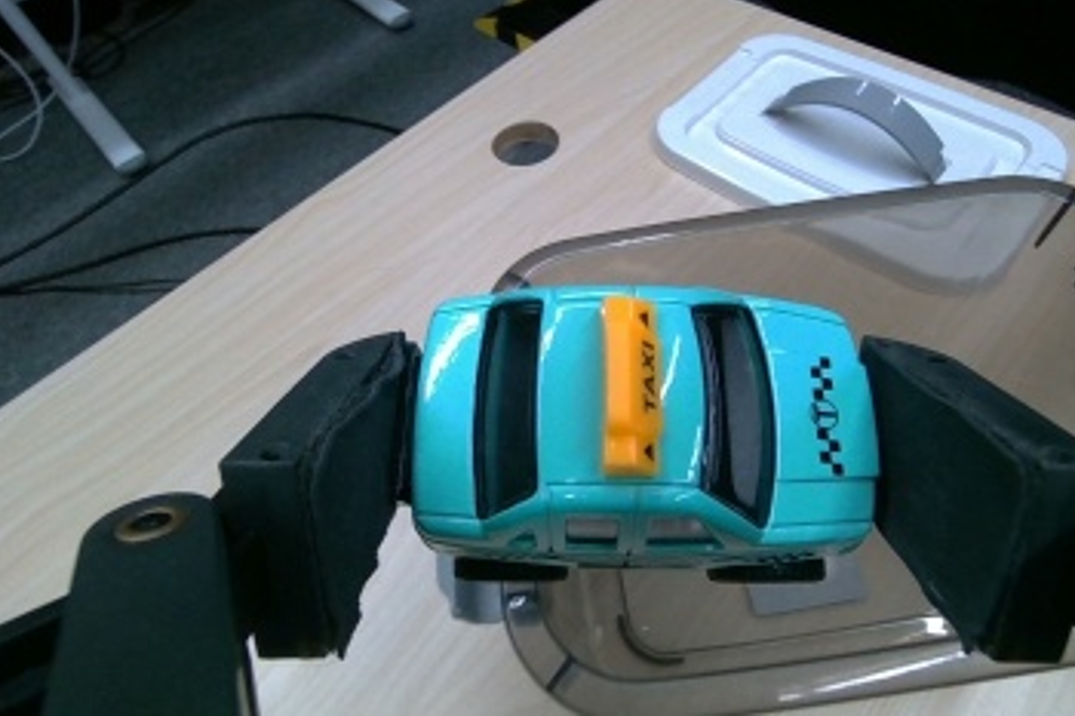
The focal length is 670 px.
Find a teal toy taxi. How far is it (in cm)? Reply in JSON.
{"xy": [640, 419], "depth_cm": 8.0}
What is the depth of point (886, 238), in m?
0.264
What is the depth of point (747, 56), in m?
0.509
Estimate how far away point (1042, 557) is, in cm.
6.6
